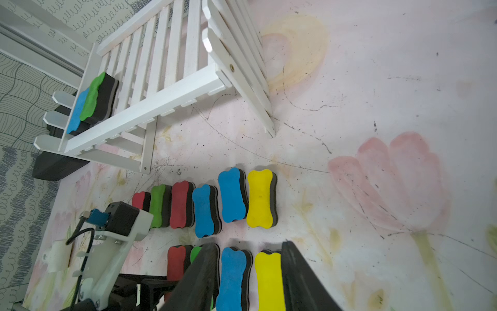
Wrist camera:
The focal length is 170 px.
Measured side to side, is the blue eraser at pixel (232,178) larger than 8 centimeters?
Nope.
